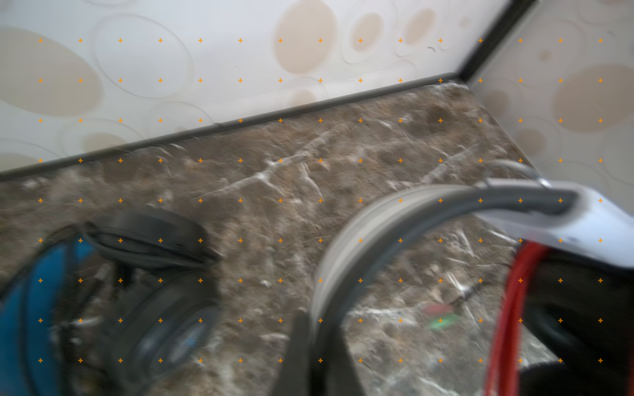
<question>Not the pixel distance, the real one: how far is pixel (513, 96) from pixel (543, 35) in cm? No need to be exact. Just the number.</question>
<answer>10</answer>
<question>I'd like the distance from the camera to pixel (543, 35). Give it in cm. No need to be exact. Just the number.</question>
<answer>42</answer>
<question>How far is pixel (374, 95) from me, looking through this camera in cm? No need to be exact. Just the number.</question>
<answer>46</answer>
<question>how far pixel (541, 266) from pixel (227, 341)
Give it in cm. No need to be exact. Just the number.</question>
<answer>29</answer>
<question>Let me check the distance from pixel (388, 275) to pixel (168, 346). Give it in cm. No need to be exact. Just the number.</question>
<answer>26</answer>
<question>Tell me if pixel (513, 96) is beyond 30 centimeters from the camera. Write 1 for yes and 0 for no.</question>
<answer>1</answer>
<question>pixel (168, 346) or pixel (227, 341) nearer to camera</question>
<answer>pixel (168, 346)</answer>
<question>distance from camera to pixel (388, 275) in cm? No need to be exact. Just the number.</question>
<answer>31</answer>
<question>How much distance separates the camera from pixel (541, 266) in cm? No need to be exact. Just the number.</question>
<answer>12</answer>
